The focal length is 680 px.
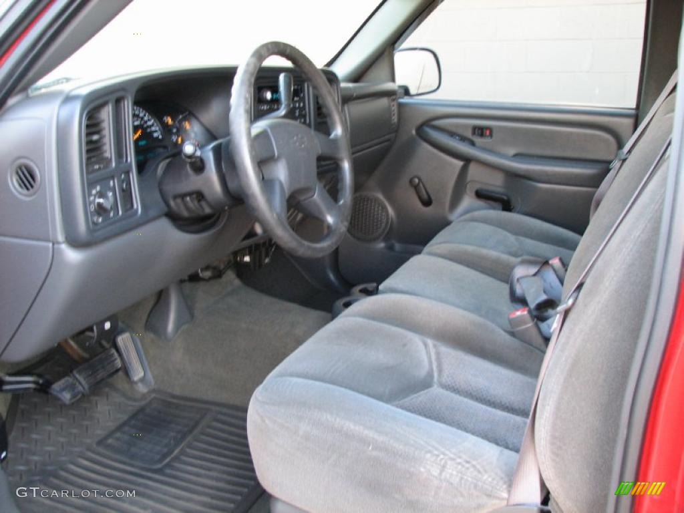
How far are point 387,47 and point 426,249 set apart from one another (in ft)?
3.12

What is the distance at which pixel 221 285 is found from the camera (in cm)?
250

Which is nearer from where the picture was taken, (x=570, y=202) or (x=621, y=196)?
(x=621, y=196)

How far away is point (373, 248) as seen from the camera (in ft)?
8.84

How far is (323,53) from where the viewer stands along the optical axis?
8.56 ft

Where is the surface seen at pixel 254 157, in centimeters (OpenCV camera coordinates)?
(-18, -20, 137)

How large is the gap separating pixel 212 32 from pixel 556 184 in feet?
4.28

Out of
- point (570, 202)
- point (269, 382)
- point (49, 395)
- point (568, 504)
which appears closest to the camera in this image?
point (568, 504)

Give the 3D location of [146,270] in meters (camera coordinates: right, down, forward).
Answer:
(-0.47, 0.03, 1.64)

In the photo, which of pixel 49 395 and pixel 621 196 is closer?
pixel 621 196

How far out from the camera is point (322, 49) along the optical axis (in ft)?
8.61

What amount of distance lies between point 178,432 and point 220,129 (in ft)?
2.87

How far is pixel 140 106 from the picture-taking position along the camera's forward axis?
64.1 inches

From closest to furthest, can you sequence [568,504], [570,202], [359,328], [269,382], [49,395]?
[568,504] < [269,382] < [359,328] < [49,395] < [570,202]

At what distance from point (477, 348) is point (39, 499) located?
1.15 m

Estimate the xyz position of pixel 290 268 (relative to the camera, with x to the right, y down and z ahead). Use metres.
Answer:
(-0.20, 0.05, 2.64)

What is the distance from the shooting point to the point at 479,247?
6.50 ft

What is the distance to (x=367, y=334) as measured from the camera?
4.71 ft

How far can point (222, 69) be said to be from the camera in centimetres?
172

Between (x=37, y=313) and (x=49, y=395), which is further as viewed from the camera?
(x=49, y=395)

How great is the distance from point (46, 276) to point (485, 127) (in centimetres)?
171

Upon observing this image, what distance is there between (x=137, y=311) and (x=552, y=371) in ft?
5.25

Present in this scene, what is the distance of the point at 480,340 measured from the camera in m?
1.48
